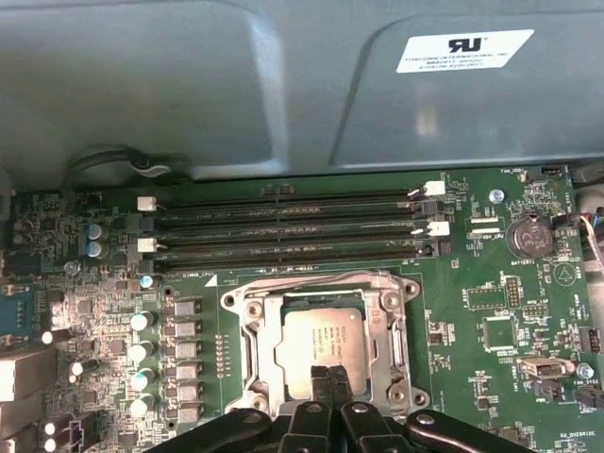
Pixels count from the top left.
The physical width of the coin battery at pixel [528, 235] comes out to 2.4cm.
The cpu cover at pixel [247, 326] has a depth from the camera of 18.8cm.
The estimated depth of the coin battery at pixel [528, 235] from the camera is 19.4cm.
